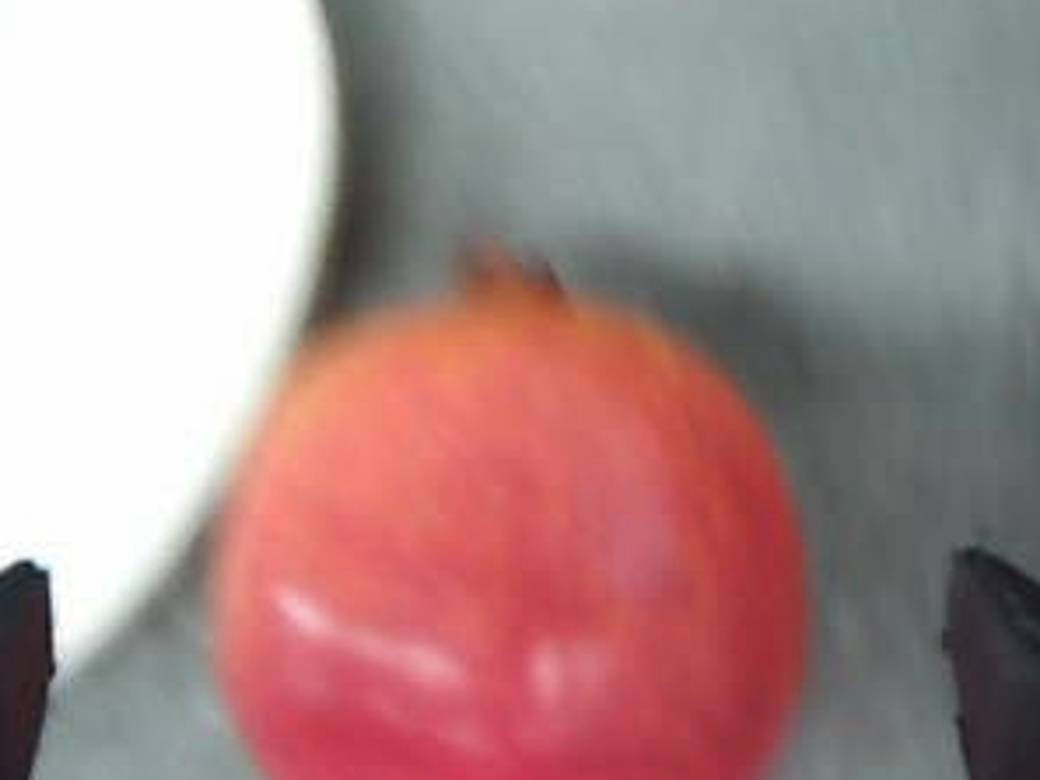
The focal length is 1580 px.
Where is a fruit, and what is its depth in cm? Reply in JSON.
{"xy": [516, 582], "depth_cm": 17.7}
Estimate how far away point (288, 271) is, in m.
0.275
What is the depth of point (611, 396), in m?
0.189
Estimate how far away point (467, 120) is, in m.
0.280
